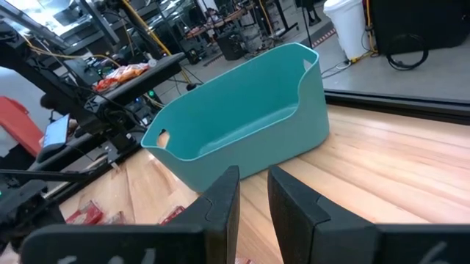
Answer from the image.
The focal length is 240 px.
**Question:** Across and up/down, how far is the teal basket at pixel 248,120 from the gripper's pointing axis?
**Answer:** Right: 2.0 cm, then down: 9.5 cm

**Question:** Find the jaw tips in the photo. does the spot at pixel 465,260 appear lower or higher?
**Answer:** Lower

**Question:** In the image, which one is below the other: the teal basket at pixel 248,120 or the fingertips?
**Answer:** The fingertips

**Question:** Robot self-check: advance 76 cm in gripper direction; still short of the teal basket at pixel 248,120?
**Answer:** Nope

